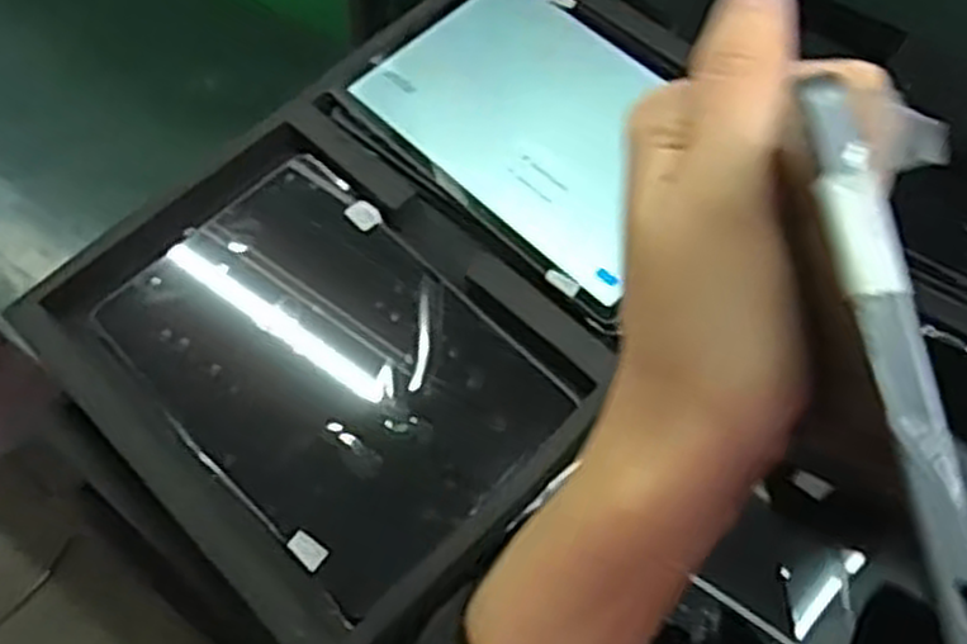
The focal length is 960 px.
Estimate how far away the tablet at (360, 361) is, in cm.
55.4
